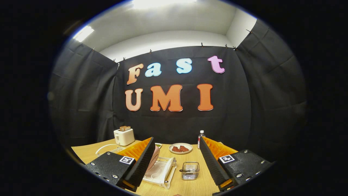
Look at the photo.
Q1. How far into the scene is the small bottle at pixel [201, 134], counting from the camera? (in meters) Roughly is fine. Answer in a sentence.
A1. In camera coordinates, the small bottle at pixel [201, 134] has a depth of 0.62 meters.

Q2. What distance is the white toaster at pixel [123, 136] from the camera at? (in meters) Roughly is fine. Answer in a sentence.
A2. Along the camera's viewing axis, the white toaster at pixel [123, 136] is 0.60 meters out.

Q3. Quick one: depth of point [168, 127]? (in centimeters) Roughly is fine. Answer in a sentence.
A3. Point [168, 127] sits 86 centimeters from the camera.

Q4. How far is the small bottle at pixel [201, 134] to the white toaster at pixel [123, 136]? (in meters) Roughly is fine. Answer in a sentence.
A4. The white toaster at pixel [123, 136] lies at a distance from the small bottle at pixel [201, 134] of about 0.64 meters.

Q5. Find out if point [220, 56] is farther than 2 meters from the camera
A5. no

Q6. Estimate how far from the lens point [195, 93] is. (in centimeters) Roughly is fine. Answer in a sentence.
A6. Point [195, 93] appears at a camera distance of 86 centimeters.

